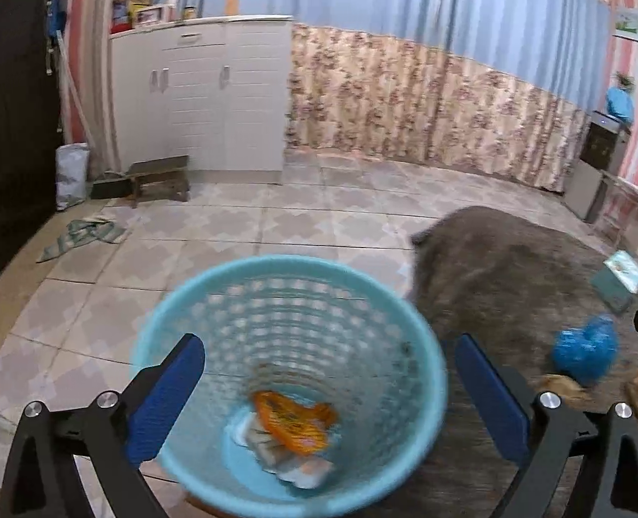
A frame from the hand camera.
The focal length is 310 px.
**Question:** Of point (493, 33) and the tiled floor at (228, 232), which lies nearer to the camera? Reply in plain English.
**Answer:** The tiled floor at (228, 232), I think.

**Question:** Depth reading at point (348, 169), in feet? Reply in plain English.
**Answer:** 6.6ft from the camera.

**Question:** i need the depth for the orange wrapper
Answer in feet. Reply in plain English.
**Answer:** Around 1.2ft.

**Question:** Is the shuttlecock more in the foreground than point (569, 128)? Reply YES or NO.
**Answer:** I can't answer that: there isn't a shuttlecock in the photo.

